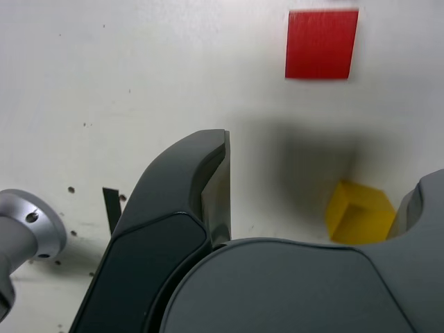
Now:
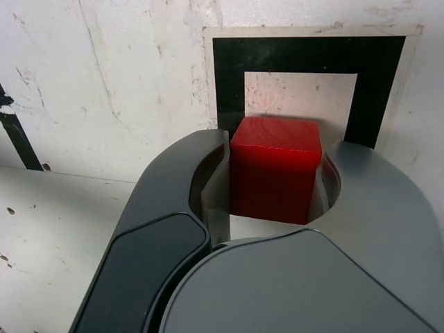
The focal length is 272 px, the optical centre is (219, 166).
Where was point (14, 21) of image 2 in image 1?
hidden
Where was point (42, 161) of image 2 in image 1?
hidden
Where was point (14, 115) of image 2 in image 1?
hidden
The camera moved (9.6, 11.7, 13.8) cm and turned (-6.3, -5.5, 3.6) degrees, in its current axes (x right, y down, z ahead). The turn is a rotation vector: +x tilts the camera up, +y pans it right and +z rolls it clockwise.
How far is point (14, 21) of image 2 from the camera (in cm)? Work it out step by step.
In image 1: hidden, so can't triangulate
Estimated depth ≈ 17.4 cm
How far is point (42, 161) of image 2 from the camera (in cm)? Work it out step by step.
In image 1: hidden, so can't triangulate
Estimated depth ≈ 24.2 cm
